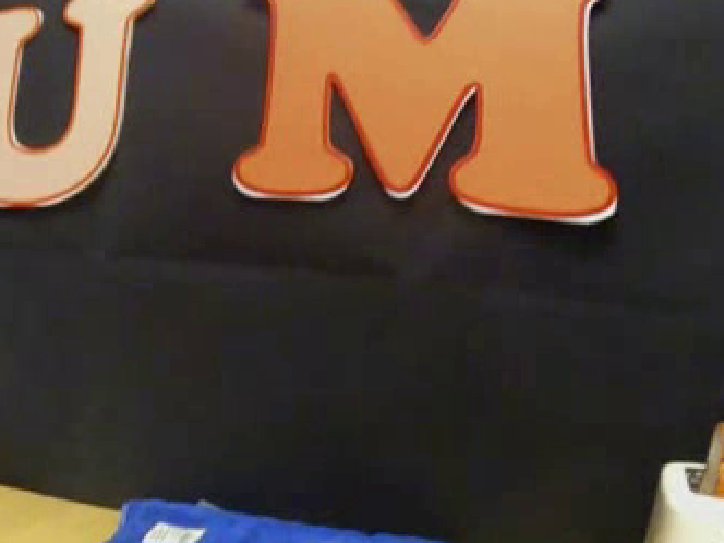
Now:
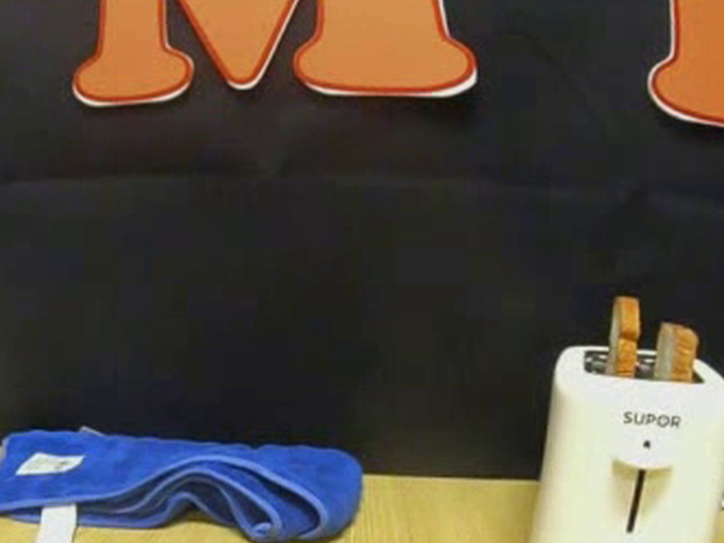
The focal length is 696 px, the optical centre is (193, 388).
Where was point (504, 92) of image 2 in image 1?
[636, 218]
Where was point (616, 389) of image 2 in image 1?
[719, 509]
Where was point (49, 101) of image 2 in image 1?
[204, 184]
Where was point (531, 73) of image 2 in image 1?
[659, 197]
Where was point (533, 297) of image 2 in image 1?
[640, 414]
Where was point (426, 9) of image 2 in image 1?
[577, 135]
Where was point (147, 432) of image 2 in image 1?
[265, 512]
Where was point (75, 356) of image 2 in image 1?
[205, 431]
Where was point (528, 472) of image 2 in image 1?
out of view
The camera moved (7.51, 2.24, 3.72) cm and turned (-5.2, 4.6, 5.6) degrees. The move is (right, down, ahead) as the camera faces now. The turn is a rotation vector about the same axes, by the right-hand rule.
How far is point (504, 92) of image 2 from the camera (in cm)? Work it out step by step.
In image 1: (636, 218)
Lens distortion: too large to triangulate
Depth by eye ≈ 46.8 cm
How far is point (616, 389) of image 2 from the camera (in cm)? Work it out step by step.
In image 1: (719, 509)
Lens distortion: too large to triangulate
Depth by eye ≈ 33.9 cm
